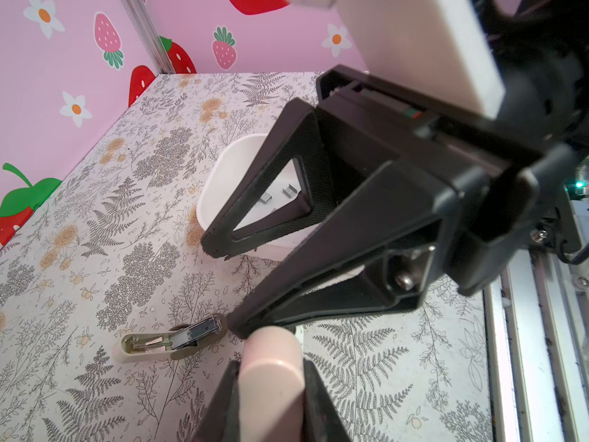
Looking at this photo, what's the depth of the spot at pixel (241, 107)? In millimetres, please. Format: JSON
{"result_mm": 515}
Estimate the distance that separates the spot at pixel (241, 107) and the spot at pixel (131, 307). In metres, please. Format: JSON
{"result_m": 0.401}
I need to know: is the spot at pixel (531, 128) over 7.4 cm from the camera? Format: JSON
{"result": true}
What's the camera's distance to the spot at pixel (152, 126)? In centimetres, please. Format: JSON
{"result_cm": 52.0}
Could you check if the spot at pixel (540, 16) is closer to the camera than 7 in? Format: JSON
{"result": true}
